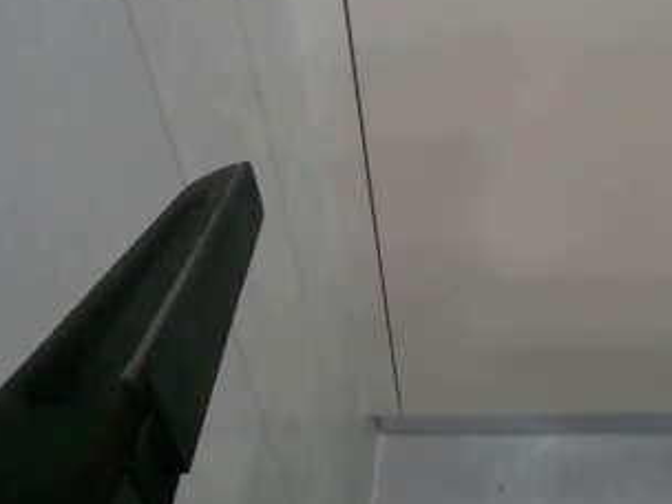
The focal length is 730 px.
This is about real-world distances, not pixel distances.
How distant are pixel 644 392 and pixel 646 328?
0.328 feet

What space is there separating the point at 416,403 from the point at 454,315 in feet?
0.47

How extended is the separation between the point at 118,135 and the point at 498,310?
0.45 m

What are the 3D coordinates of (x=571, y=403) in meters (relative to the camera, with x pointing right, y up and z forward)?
(0.239, -0.154, 0.706)

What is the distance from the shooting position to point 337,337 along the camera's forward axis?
59.8 centimetres

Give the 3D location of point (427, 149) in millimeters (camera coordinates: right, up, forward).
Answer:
(67, 73, 506)

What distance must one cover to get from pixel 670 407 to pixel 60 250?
65.3 centimetres

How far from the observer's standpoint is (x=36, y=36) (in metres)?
0.20

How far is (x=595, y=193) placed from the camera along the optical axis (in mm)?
515

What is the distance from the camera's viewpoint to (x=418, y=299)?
620mm

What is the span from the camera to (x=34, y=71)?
196 millimetres

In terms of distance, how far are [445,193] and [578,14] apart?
0.17m

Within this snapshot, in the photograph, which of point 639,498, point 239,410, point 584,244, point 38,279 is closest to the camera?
point 38,279

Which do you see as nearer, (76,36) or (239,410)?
(76,36)

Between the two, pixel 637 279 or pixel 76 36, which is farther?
pixel 637 279

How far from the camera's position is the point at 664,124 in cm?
46.6

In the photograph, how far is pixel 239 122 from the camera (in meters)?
0.34

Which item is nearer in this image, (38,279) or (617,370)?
(38,279)

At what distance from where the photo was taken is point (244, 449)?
1.240 ft

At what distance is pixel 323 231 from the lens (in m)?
0.54

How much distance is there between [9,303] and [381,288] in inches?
17.07

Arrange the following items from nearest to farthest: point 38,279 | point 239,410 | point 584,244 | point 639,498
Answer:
1. point 38,279
2. point 239,410
3. point 584,244
4. point 639,498

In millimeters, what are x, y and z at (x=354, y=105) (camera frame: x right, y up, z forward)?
(15, 99, 488)
